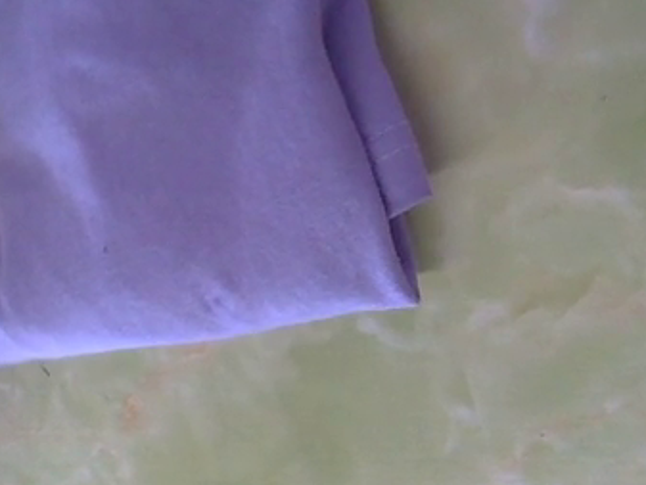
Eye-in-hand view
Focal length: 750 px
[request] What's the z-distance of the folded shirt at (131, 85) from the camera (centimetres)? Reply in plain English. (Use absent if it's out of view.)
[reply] The camera sees the folded shirt at (131, 85) at a depth of 23.9 cm.
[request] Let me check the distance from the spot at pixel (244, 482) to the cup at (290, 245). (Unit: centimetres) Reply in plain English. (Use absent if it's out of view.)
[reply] absent
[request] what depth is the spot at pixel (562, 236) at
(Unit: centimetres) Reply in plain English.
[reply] The distance from the camera to the spot at pixel (562, 236) is 18.7 cm.
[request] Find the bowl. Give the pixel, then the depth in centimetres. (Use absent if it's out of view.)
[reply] absent
